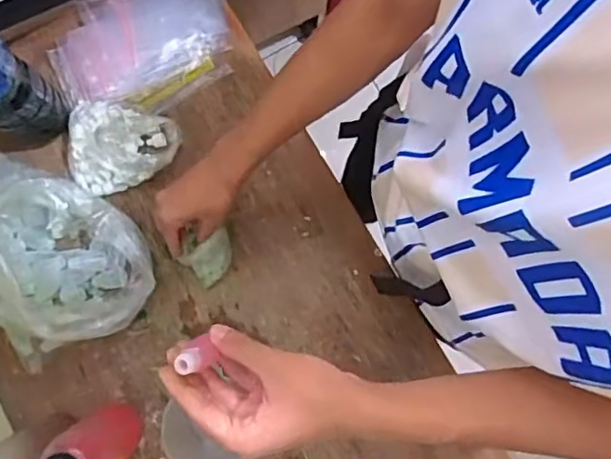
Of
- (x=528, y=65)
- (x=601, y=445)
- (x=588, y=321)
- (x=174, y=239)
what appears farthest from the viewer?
(x=174, y=239)

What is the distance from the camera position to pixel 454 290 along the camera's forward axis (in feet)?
1.51

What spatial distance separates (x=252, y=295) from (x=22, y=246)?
0.29 meters

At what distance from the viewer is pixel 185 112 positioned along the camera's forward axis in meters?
0.77

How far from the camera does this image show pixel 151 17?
2.508ft

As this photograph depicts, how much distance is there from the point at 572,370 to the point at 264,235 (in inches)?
17.67

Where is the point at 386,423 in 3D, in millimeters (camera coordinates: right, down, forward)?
(56, 133, 429)

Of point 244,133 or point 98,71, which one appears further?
point 98,71

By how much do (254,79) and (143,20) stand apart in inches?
6.80

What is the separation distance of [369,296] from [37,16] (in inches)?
25.68

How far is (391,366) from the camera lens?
0.73 meters

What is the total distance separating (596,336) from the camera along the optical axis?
336 millimetres

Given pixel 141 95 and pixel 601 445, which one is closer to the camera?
pixel 601 445

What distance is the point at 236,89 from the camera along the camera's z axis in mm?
771

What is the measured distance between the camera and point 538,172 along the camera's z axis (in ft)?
1.08

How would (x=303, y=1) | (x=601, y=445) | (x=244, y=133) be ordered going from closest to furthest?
1. (x=601, y=445)
2. (x=244, y=133)
3. (x=303, y=1)

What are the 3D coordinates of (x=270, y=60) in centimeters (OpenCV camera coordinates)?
(-9.7, -45.6, 152.6)

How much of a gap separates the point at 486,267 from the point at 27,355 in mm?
567

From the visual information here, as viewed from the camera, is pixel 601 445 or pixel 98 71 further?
pixel 98 71

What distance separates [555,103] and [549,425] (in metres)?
0.24

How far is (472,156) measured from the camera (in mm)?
393

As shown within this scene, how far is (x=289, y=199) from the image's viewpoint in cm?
75.6

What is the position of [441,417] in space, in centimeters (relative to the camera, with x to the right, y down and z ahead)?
(9.5, 13.0, 43.4)
